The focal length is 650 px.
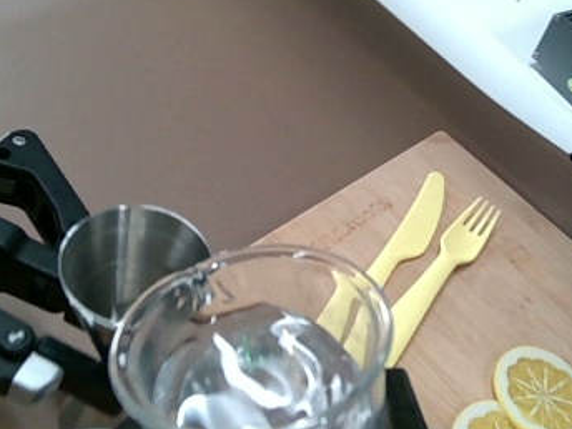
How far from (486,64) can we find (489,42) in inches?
1.40

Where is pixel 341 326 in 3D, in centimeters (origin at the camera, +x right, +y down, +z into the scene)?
(1.3, 2.6, 15.0)

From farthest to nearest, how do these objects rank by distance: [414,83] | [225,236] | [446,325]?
[414,83]
[225,236]
[446,325]

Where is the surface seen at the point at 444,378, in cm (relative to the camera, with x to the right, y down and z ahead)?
(9.0, 9.2, 36.5)

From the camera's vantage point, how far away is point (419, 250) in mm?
409

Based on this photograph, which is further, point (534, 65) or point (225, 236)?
point (534, 65)

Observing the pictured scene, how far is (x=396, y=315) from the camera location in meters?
0.38

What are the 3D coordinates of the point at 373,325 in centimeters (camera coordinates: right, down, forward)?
(1.9, 2.3, 13.8)

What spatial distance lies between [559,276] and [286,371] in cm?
32.7

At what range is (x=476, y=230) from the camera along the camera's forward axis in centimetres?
42.5

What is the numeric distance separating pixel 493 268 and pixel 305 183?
141 mm

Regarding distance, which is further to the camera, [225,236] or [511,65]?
[511,65]

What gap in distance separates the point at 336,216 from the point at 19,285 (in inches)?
8.66

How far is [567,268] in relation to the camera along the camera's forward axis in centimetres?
42.4

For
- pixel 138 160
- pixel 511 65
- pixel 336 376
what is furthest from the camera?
pixel 511 65

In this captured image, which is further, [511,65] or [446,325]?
[511,65]

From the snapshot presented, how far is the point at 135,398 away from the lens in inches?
4.95

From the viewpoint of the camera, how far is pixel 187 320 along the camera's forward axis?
15.2cm

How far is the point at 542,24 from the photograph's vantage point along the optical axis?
0.63 metres

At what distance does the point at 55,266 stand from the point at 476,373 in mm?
242

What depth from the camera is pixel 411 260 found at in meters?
0.41

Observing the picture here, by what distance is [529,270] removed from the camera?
41.9 centimetres

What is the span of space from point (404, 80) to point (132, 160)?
23.9 centimetres
